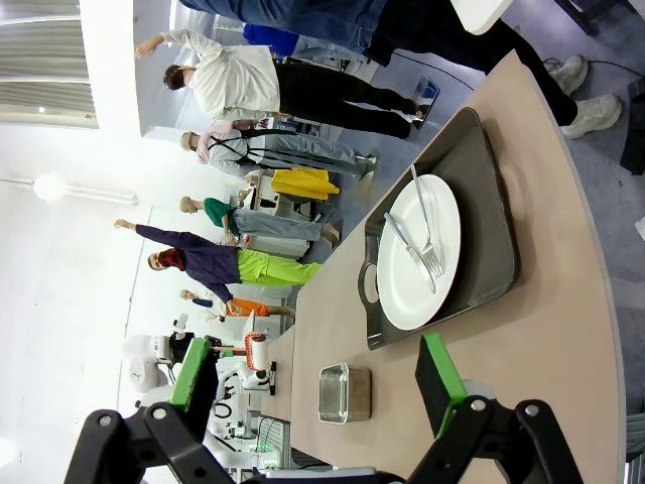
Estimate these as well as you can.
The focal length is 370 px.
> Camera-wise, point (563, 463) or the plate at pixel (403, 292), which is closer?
point (563, 463)
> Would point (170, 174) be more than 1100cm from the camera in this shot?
No
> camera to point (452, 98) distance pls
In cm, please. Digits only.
191.8
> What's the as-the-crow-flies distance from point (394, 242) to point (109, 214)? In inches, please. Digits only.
208.7
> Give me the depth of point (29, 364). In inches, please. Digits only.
136.6
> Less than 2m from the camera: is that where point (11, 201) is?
No
